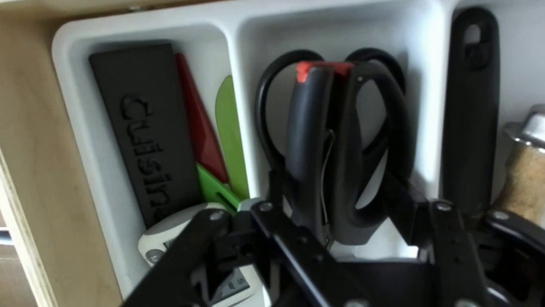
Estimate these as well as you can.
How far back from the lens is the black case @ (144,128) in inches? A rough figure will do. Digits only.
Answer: 7
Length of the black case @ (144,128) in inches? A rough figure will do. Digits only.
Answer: 4
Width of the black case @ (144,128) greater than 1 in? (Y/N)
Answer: Y.
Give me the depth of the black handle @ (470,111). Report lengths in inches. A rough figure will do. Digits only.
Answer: 7
